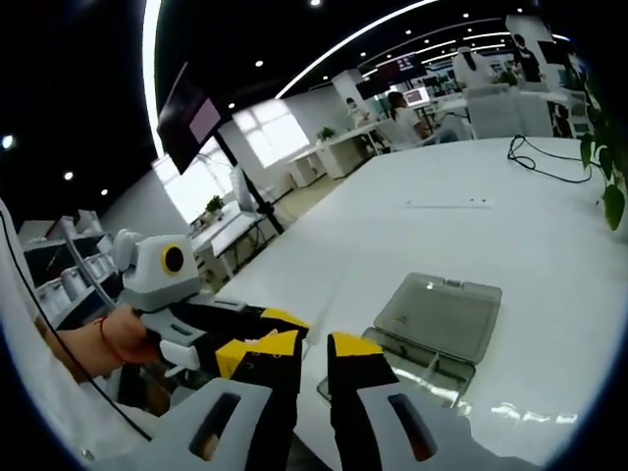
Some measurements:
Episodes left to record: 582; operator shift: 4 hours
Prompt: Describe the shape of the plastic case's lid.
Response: The lid is a flat rectangle with rounded corners.

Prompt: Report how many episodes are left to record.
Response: 582 episodes

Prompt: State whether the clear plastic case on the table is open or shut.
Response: Open

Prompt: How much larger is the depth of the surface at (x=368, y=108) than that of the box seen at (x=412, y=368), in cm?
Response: 307.3 cm.

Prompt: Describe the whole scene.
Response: A gripper with yellow-tipped fingers is held over a white table with a clear plastic case on it, and a person's hand is at the left with another similar device. Behind the table is an office with desks, screens and several people. The ceiling is dark with long strip lights and small spotlights.

